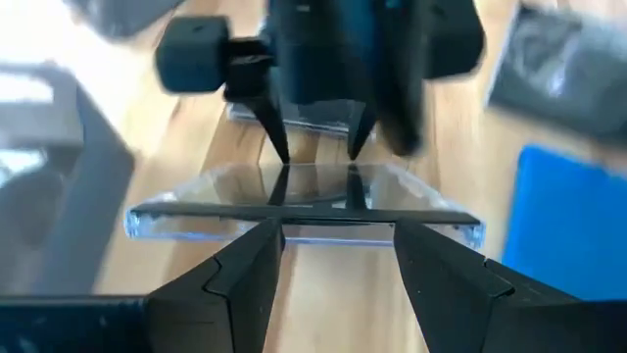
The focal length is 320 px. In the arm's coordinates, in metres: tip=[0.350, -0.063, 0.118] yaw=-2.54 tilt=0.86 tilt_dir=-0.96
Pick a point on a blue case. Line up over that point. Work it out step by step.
Blue case: at (566, 236)
Where the gripper would land: (345, 235)
Gap right in the picture ≈ 0.153 m
Gap up in the picture ≈ 0.032 m
Picture right, in the arm's axes = (cos(yaw), sin(yaw)) = (cos(-2.54), sin(-2.54)) = (-0.824, -0.566)
Picture up, in the arm's axes = (-sin(yaw), cos(yaw)) = (0.566, -0.824)
Move = gap right × picture right + gap up × picture up = 0.153 × (-0.824, -0.566) + 0.032 × (0.566, -0.824) = (-0.108, -0.113) m
Goal = tip + move = (0.350, -0.063) + (-0.108, -0.113) = (0.242, -0.176) m
Distance to move = √((-0.108)² + (-0.113)²) = 0.156 m
Lined up to begin with (within 0.02 m)? 0.156 ≥ 0.02, so no
